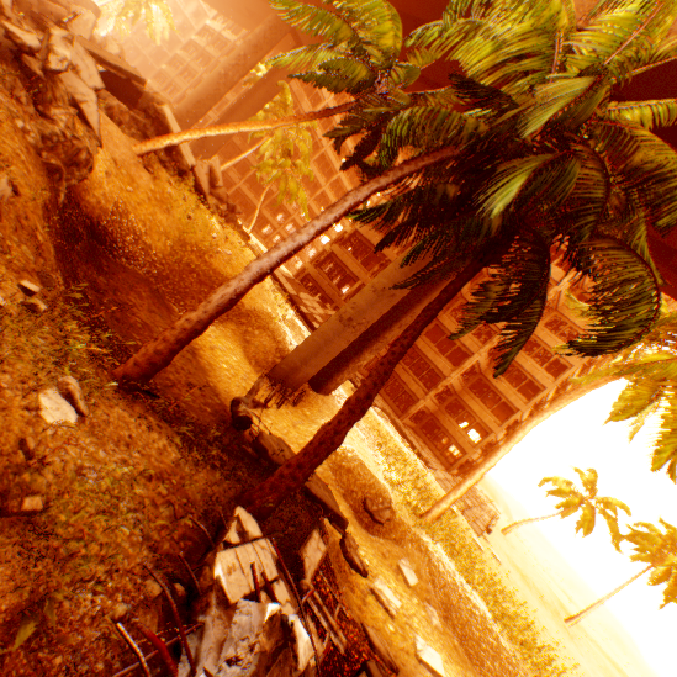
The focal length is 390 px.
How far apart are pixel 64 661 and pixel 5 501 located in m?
1.28

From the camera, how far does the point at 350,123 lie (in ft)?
39.9

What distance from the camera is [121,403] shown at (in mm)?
5451

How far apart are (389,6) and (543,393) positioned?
107 feet

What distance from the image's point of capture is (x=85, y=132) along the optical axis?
40.1 feet

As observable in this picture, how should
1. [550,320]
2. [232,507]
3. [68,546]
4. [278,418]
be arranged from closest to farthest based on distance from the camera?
[68,546]
[232,507]
[278,418]
[550,320]

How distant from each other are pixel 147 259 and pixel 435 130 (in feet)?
37.8

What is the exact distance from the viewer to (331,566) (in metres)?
9.68

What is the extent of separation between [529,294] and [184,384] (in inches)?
340

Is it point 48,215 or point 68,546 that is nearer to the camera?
point 68,546

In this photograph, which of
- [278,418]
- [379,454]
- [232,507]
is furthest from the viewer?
[379,454]

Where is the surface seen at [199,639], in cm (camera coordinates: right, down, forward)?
(-131, 282, 371)

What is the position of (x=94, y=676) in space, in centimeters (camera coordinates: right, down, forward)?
(-189, 261, 304)

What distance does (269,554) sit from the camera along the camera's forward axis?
5.58 metres

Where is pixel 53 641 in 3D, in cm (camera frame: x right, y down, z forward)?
(-211, 224, 289)

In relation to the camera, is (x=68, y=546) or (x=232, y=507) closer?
(x=68, y=546)

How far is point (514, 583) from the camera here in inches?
960

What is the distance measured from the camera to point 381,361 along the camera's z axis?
26.1 feet

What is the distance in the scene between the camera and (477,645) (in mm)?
14150

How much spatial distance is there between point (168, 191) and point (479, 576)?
2173 cm

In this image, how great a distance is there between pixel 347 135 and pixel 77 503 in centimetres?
1101

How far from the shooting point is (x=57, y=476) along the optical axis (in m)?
3.63

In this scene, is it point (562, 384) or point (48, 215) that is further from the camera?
point (562, 384)
